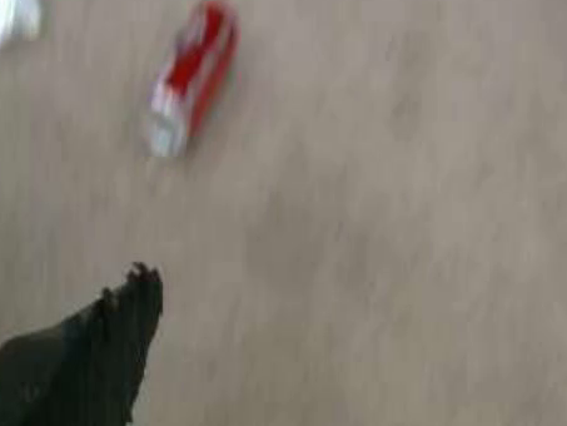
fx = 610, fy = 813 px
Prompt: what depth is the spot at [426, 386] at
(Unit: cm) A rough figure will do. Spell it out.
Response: Sixty centimetres.

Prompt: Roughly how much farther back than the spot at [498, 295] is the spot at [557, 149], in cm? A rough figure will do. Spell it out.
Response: Fourteen centimetres.

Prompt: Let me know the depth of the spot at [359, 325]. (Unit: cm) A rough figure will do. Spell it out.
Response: Sixty-two centimetres.

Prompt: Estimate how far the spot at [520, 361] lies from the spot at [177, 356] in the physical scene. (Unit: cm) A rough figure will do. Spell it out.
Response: Thirty-six centimetres.

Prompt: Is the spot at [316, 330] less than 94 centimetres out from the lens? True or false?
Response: True.

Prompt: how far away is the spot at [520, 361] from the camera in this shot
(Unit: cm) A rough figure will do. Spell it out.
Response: Sixty-four centimetres.

